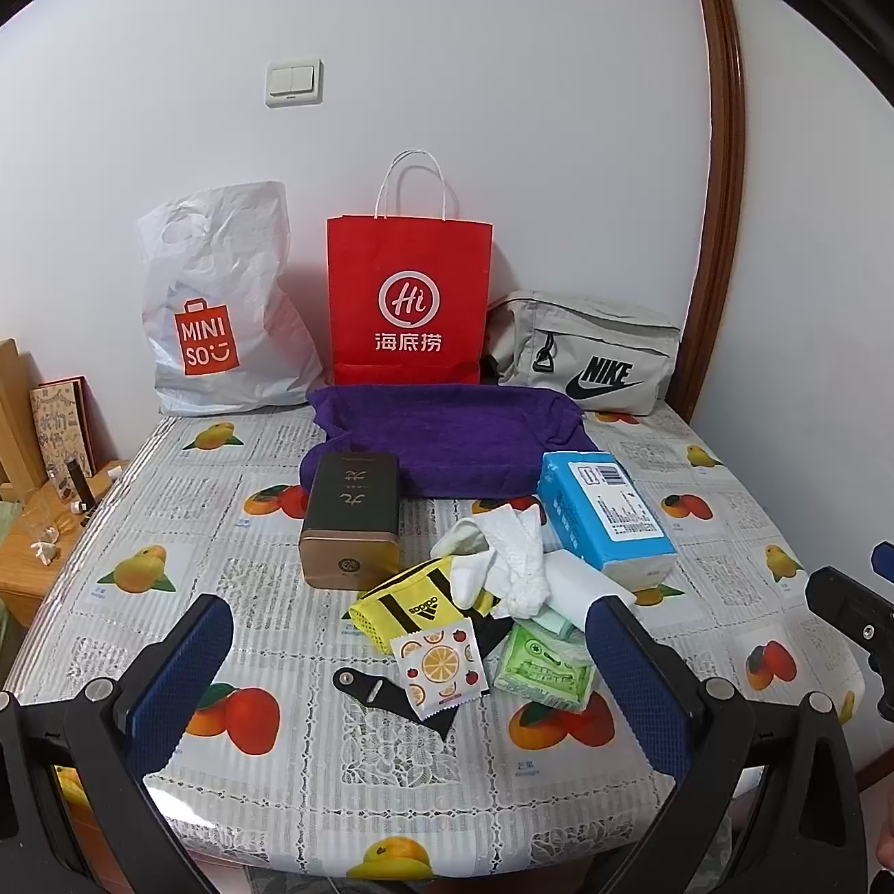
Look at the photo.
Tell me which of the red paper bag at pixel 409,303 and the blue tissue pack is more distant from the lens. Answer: the red paper bag
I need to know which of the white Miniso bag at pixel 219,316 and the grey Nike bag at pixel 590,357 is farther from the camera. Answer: the grey Nike bag
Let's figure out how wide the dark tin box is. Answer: ~7.7 centimetres
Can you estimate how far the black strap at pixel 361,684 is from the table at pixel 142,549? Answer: ~26.4 centimetres
